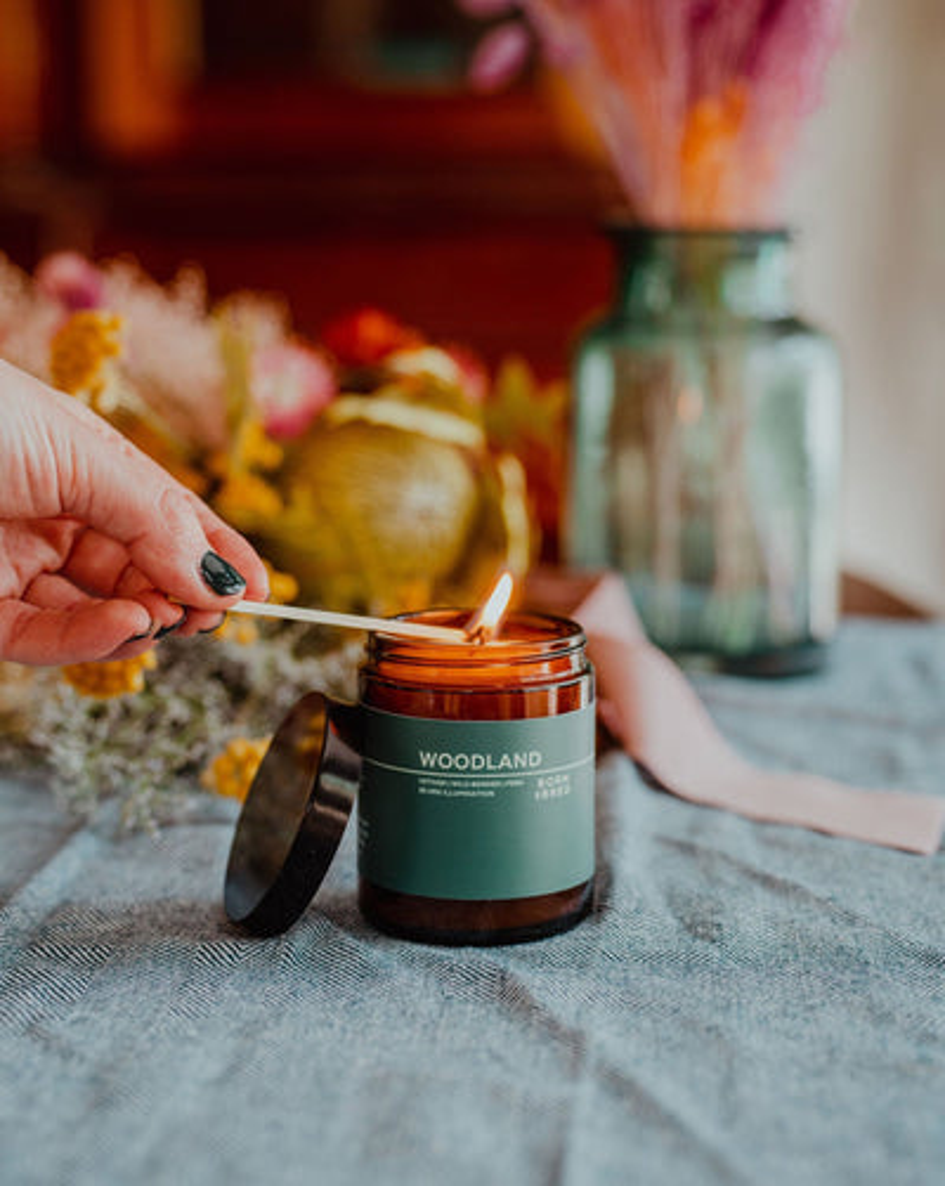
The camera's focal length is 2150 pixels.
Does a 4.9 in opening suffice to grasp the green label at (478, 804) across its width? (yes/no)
yes
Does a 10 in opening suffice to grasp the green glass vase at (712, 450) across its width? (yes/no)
yes
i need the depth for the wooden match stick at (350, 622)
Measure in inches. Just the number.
23.9
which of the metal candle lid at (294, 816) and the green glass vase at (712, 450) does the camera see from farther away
green glass vase
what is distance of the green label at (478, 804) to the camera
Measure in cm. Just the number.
59.9
